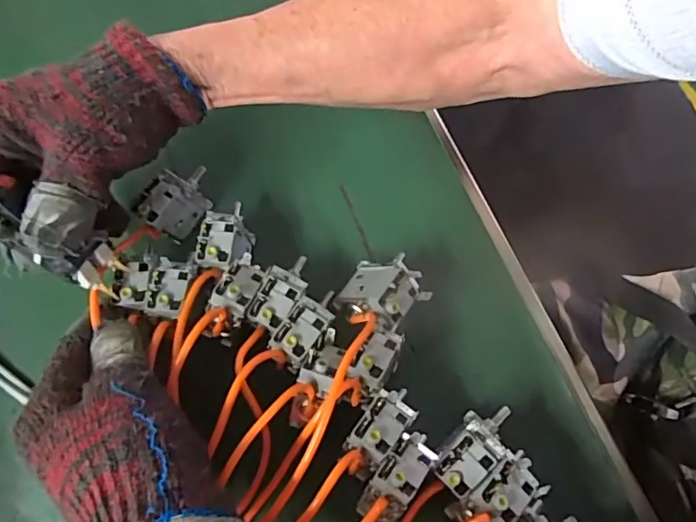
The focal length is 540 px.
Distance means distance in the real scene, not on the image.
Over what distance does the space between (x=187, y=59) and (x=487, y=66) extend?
0.179 metres

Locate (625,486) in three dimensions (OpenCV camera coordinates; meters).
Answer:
(0.172, 0.140, 0.329)

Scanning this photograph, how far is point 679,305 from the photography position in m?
0.396

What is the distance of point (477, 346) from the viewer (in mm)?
369

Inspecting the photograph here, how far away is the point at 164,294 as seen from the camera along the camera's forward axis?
33.8 cm

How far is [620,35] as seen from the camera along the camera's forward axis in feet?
0.828

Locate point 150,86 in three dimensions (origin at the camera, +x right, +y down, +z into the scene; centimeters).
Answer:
(-11.1, -9.8, 30.7)

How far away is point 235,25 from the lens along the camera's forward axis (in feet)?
1.047

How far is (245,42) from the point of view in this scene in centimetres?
31.8

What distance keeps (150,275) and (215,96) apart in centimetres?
11.9

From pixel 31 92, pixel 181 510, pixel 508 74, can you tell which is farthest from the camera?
pixel 508 74

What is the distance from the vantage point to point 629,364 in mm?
382

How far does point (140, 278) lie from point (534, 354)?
0.268 meters

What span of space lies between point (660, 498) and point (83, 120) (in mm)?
425

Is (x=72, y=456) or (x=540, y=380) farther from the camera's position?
(x=540, y=380)

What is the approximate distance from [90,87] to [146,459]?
0.195 meters

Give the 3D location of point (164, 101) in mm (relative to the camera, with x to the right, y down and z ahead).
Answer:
(-106, -93, 316)

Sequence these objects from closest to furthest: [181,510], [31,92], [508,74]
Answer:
[181,510] < [31,92] < [508,74]

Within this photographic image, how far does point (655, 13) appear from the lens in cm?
23.5

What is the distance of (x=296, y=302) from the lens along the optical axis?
0.338 m

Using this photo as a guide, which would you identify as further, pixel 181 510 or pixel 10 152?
pixel 10 152

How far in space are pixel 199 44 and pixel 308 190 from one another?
137 millimetres
